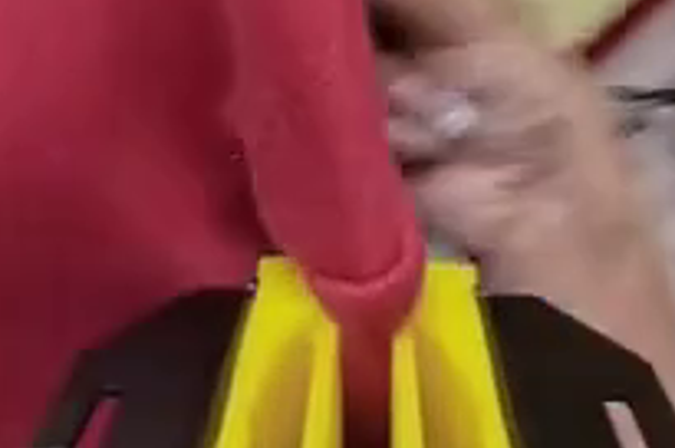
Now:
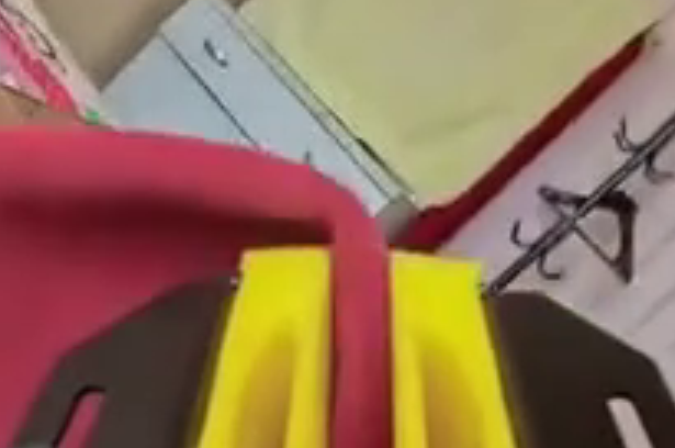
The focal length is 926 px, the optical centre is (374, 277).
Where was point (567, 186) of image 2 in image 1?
[642, 80]
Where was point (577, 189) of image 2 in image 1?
[652, 83]
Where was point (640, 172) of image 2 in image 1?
out of view
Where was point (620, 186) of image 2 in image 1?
out of view
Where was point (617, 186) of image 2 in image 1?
out of view
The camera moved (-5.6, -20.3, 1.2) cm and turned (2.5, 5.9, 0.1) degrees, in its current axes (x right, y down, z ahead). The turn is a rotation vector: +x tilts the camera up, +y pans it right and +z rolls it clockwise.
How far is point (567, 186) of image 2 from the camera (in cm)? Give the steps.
Match in image 1: (642, 80)
Lens distortion: too large to triangulate
Depth: about 285.8 cm
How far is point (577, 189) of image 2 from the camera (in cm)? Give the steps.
Match in image 1: (652, 83)
Lens distortion: too large to triangulate
Depth: about 285.1 cm
